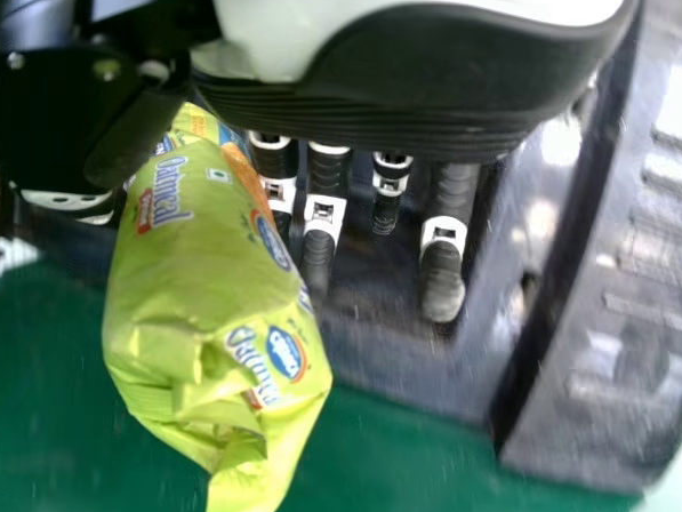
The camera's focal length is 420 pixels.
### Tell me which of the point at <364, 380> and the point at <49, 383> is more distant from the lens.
the point at <364, 380>

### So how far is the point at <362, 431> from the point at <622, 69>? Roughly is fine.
about 21 cm

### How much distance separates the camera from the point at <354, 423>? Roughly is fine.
about 21 cm

